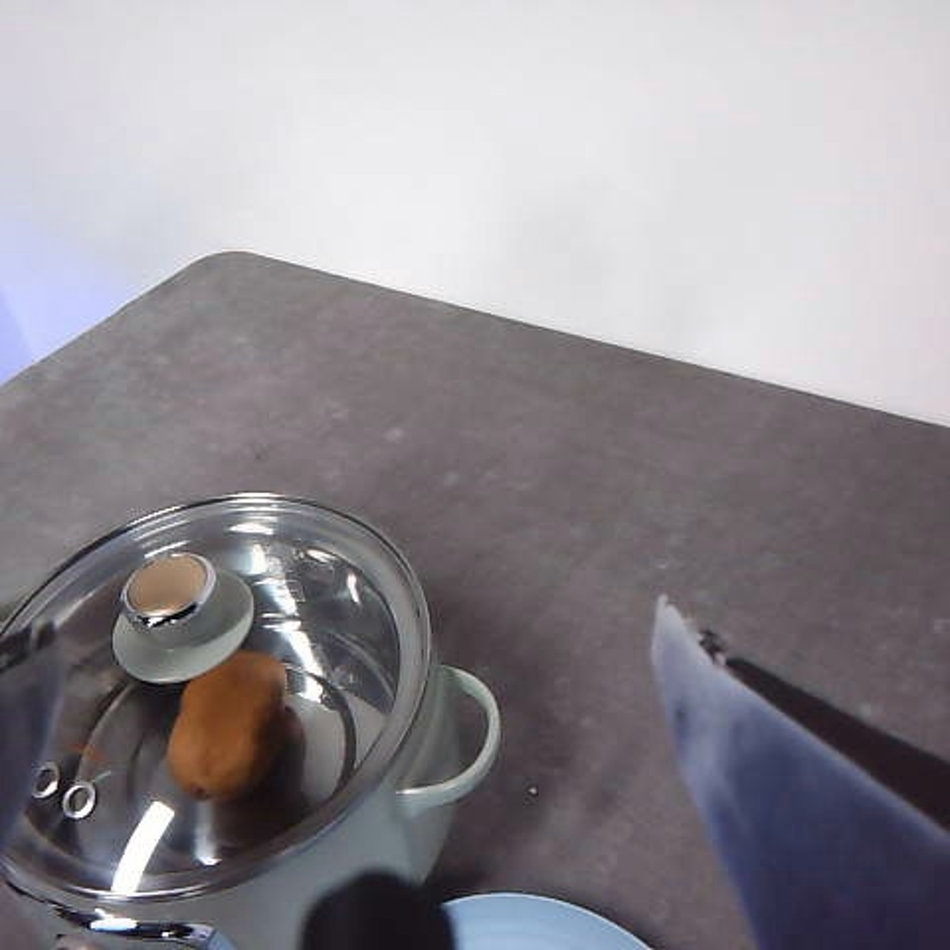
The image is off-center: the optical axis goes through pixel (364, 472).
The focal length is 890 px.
Along the camera's axes (x right, y down, z forward), how many mm is the potato from the gripper's fingertips in x, in y, and in z? Make each value positive if it lies on that axis's positive side of the fingertips. (-72, 109, 332)
Suppose the fingertips of the gripper sit at the origin. Along the camera axes, x right, y down, z forward, where is the lid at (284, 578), in mm? (-49, 39, 406)
